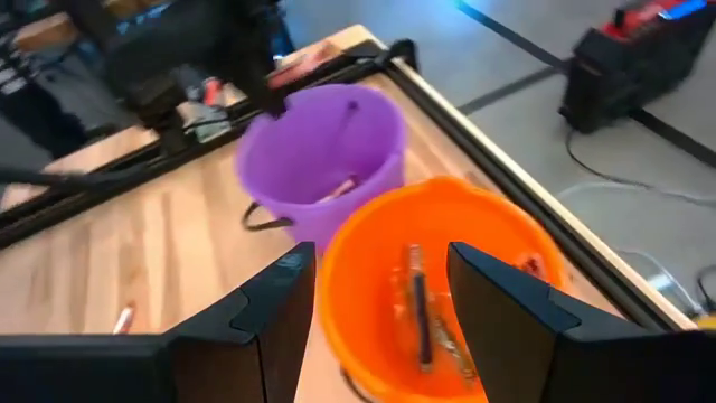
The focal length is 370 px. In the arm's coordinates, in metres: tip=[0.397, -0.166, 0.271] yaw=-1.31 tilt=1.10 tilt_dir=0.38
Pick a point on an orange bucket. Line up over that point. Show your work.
Orange bucket: pixel (439, 212)
Where the gripper would land: below the image
Error right in the image ≈ 0.025 m
Error up in the image ≈ 0.138 m
Image right, in the arm's axes = (cos(yaw), sin(yaw)) = (cos(-1.31), sin(-1.31)) = (0.258, -0.966)
Image up, in the arm's axes = (-sin(yaw), cos(yaw)) = (0.966, 0.258)
Move = error right × image right + error up × image up = 0.025 × (0.258, -0.966) + 0.138 × (0.966, 0.258) = (0.140, 0.011) m
New position = tip + move = (0.397, -0.166) + (0.140, 0.011) = (0.537, -0.155) m
Distance to move = √(0.140² + 0.011²) = 0.140 m
Lined up before moving (within 0.02 m)? 0.140 ≥ 0.02, so no
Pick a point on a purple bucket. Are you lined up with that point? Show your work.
Purple bucket: pixel (333, 141)
Where the gripper would land: below the image
Error right in the image ≈ -0.086 m
Error up in the image ≈ 0.307 m
Image right, in the arm's axes = (cos(yaw), sin(yaw)) = (cos(-1.31), sin(-1.31)) = (0.258, -0.966)
Image up, in the arm's axes = (-sin(yaw), cos(yaw)) = (0.966, 0.258)
Move = error right × image right + error up × image up = -0.086 × (0.258, -0.966) + 0.307 × (0.966, 0.258) = (0.274, 0.162) m
New position = tip + move = (0.397, -0.166) + (0.274, 0.162) = (0.671, -0.004) m
Distance to move = √(0.274² + 0.162²) = 0.318 m
Lined up (within 0.02 m)? 0.318 ≥ 0.02, so no
